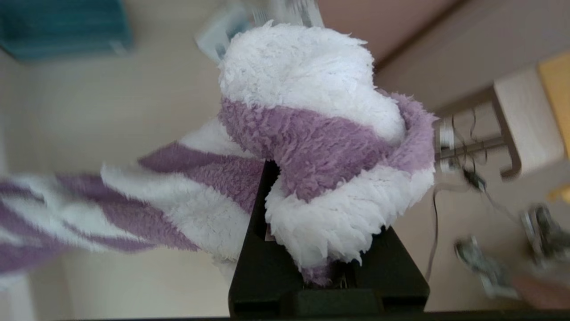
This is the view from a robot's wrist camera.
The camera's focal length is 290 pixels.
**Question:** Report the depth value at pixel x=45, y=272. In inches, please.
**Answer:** ~11.5 in

